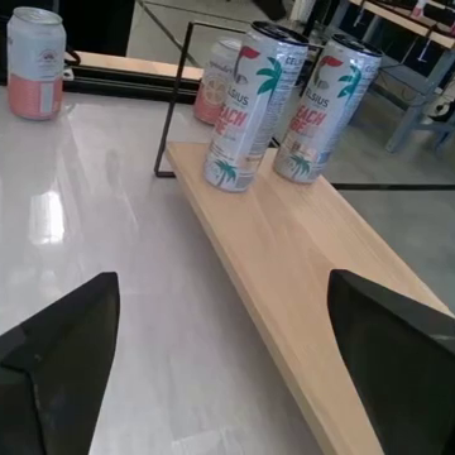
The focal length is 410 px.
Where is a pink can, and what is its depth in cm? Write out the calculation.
Location: (215, 70)
Edges: (203, 123), (228, 37)
Span in the image = √((228 - 203)² + (123 - 37)²) = 90 px
Physical span ≈ 12.9 cm
Distance = focal length × physical span / span in the image = 410 × 12.9 / 90 = 58.8 cm
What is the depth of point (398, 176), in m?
2.844
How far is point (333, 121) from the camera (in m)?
0.433
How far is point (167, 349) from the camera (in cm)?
31.9
